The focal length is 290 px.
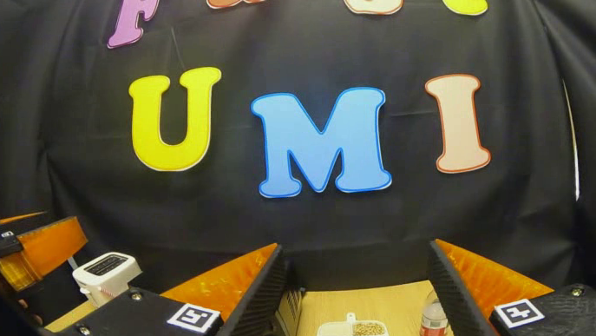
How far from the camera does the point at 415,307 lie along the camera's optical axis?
1.913 ft

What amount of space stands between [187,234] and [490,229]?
89.1cm

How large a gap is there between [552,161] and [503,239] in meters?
0.318

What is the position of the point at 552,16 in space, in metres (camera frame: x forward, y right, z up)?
(0.461, 0.786, 0.523)

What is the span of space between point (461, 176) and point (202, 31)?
863 millimetres

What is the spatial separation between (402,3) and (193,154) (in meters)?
0.755

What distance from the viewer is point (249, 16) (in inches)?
25.91

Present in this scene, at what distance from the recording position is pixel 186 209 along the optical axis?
29.57 inches

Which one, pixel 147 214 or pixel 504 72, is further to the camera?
pixel 147 214

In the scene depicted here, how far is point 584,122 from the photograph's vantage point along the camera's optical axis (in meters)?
0.472

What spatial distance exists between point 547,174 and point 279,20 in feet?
3.129

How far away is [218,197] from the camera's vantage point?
735 mm

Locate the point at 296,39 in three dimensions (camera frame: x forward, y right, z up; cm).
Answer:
(65.5, -1.6, 37.7)

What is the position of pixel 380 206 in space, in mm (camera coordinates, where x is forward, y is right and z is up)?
(691, 209, -116)

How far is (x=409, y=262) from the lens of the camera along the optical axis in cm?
70.3

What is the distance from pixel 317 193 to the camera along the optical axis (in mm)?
705

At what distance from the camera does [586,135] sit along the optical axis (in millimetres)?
470

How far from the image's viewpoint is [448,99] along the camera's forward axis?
628 millimetres

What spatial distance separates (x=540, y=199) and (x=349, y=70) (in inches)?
28.82
